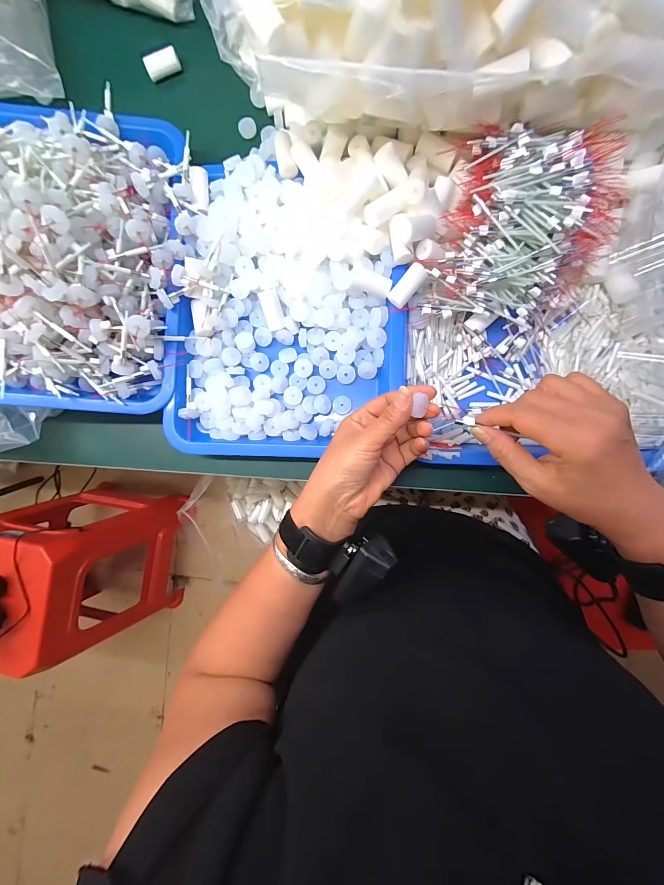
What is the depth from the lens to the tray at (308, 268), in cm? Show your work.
Edges: (283, 130), (283, 443)
Actual size parallel to the image plane ≈ 33.2 cm
Size in the image = 443 - 130 = 313 px
Focal length ≈ 320 px
Distance from the camera = focal length * actual size / size in the image = 320 * 33.2 / 313 = 33.9 cm
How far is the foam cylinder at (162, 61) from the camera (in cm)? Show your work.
Edges: (146, 71), (178, 57)
Actual size parallel to the image plane ≈ 4.4 cm
Size in the image = sqrt((178 - 146)^2 + (71 - 57)^2) = 35 px
Distance from the camera = focal length * actual size / size in the image = 320 * 4.4 / 35 = 40.2 cm
